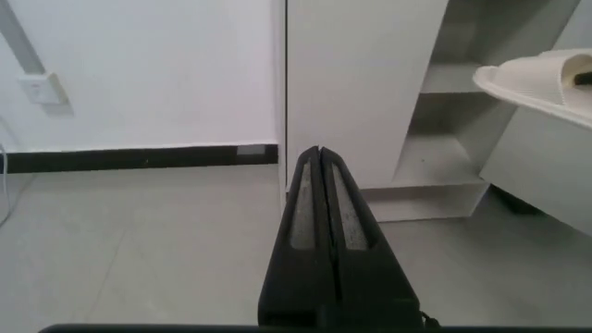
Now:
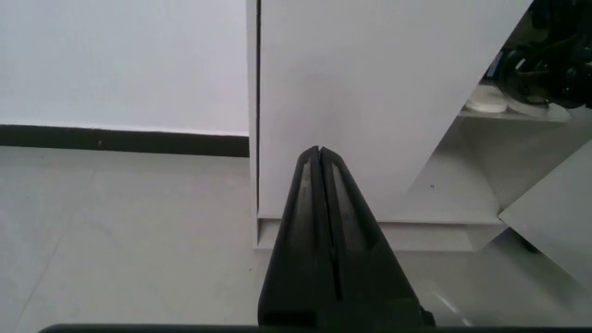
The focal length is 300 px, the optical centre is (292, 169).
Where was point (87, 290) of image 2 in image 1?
[153, 269]
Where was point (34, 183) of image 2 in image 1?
[98, 196]
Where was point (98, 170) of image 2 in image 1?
[148, 182]
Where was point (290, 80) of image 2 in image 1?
[310, 71]
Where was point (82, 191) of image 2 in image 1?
[138, 199]
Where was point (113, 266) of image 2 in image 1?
[171, 250]
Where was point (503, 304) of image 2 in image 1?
[495, 251]
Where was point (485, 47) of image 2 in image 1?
[427, 39]
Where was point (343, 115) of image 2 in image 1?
[345, 94]
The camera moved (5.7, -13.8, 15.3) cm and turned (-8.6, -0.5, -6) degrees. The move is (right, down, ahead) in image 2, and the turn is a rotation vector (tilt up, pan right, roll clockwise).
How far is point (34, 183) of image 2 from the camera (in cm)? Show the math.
Same point in image 1: (98, 196)
Lens distortion: small
Corrected for the turn = (98, 196) rotated by (8.6, 0.5, 6) degrees = (102, 131)
Disparity in x = 102 - 34 = 68 px
Pixels from centre = 102 - 292 = -190 px
Depth = (focal length * move right - pixels from centre * move ahead) / disparity = (300 * 5.7 - (-190) * 15.3) / 68 = (1710 - (-2907)) / 68 = 4617 / 68 = 67.9 cm
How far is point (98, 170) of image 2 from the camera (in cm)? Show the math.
Same point in image 1: (148, 182)
Lens distortion: small
Corrected for the turn = (148, 182) rotated by (8.6, 0.5, 6) degrees = (152, 122)
Disparity in x = 152 - 98 = 54 px
Pixels from centre = 152 - 292 = -140 px
Depth = (focal length * move right - pixels from centre * move ahead) / disparity = (300 * 5.7 - (-140) * 15.3) / 54 = (1710 - (-2142)) / 54 = 3852 / 54 = 71.3 cm
